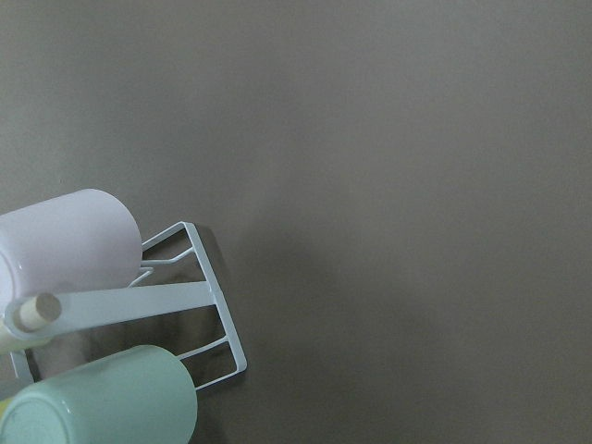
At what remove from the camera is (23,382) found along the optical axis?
405mm

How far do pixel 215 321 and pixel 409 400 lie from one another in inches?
6.30

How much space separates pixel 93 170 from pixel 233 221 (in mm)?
161

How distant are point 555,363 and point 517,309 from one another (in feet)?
0.128

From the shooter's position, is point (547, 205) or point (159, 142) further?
point (159, 142)

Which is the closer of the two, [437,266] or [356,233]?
[437,266]

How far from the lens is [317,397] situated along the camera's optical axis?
0.319 m

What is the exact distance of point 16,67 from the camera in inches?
18.27

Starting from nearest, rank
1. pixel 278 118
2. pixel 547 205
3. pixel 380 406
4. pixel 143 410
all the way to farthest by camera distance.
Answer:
pixel 143 410, pixel 547 205, pixel 380 406, pixel 278 118

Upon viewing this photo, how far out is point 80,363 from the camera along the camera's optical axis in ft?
1.305

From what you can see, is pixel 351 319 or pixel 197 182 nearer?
pixel 351 319

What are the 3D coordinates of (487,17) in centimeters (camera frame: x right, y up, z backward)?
(13.6, 14.8, -30.5)

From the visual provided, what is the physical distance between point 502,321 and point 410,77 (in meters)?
0.184

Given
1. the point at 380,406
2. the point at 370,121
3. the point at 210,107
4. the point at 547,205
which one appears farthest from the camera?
the point at 210,107

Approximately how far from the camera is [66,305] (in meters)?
0.215

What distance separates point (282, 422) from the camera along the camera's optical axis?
0.327m

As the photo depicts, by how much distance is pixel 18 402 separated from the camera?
0.685 ft

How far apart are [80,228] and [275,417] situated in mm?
198

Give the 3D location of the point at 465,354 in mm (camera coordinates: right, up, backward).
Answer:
(114, -87, -289)

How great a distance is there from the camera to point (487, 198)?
11.56 inches

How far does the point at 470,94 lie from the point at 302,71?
130mm

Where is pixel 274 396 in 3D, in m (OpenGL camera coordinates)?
(-0.017, -0.132, -0.331)

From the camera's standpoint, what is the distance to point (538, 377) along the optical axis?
0.895 ft
